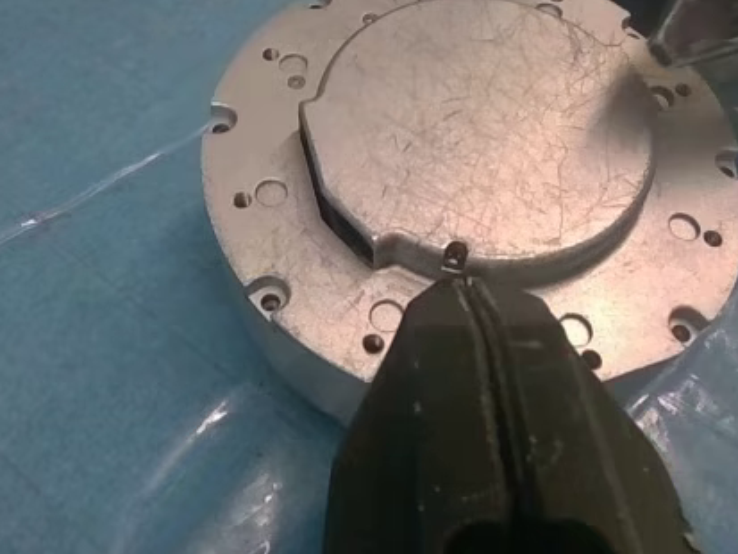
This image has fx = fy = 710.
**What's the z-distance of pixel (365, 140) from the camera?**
113 millimetres.

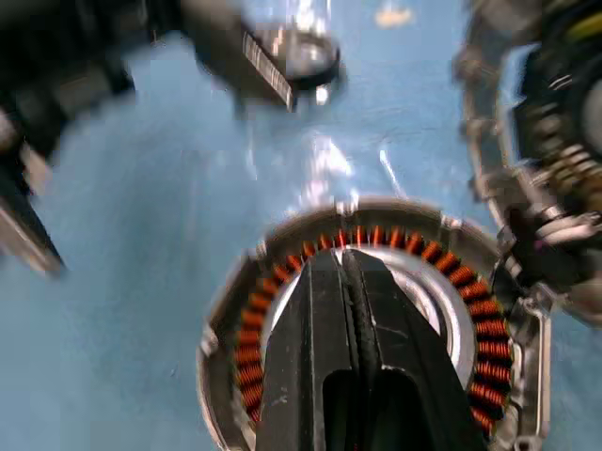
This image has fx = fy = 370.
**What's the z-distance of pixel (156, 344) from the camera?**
142 millimetres.

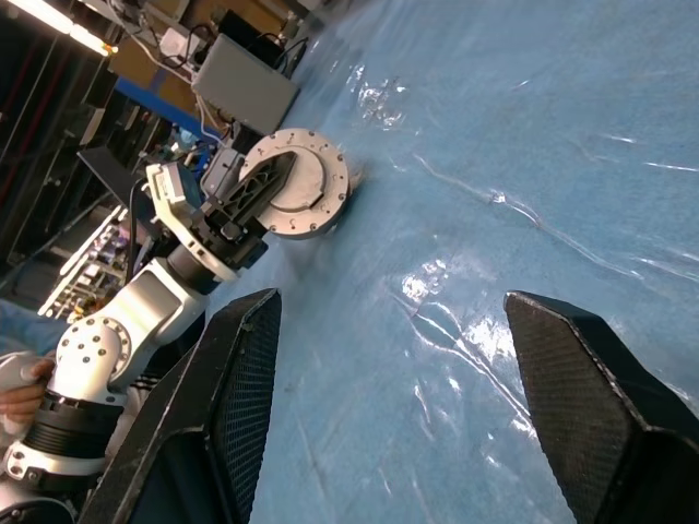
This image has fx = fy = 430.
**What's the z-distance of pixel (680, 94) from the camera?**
152 millimetres.

